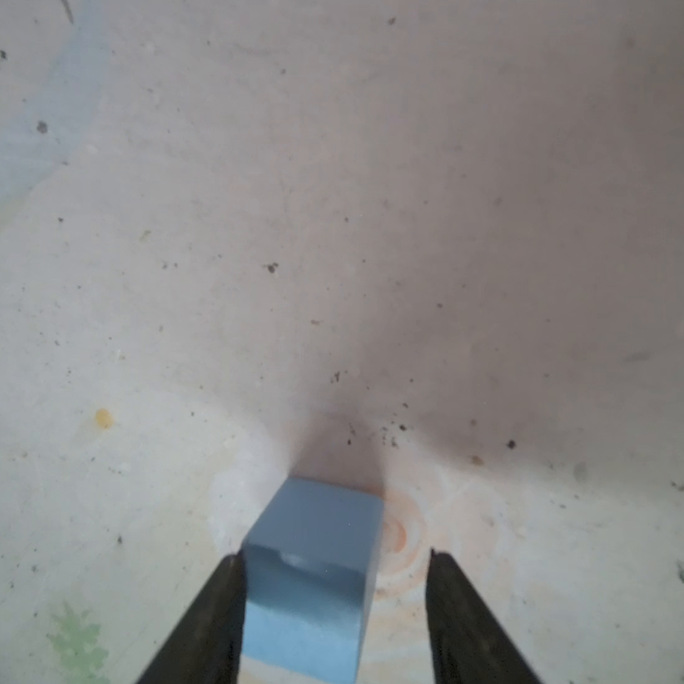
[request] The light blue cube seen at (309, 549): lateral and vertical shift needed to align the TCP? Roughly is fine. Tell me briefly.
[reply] Approximately 5 millimeters to the left and 6 millimeters up.
